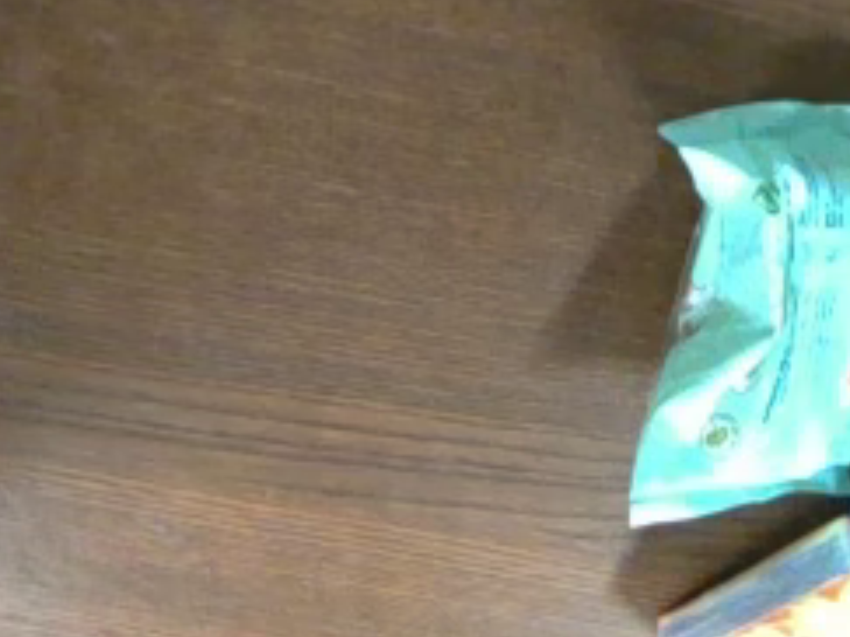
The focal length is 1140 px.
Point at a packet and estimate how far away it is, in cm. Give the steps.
Location: (750, 439)
Endpoints: (752, 501), (786, 104)
Apparent size = √((786 - 752)² + (501 - 104)²) = 398 px
Real size ≈ 11.2 cm
Depth = focal length · real size / apparent size = 1140 · 11.2 / 398 = 32.1 cm
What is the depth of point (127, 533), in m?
0.357
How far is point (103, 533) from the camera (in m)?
0.357
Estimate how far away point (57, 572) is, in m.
0.358
